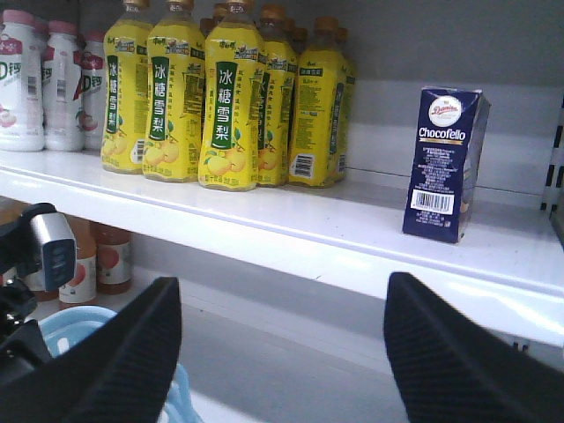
1. sideways move needed to align with the dark navy cardboard cookie box? Don't use digits.
right one hundred twenty-six millimetres
2. Can you tell how far the dark navy cardboard cookie box is from the camera? Don't use digits.
three hundred twenty millimetres
3. Using the camera on my hand, how far up or down is the dark navy cardboard cookie box from where I point? Don't use digits.
up fifteen millimetres
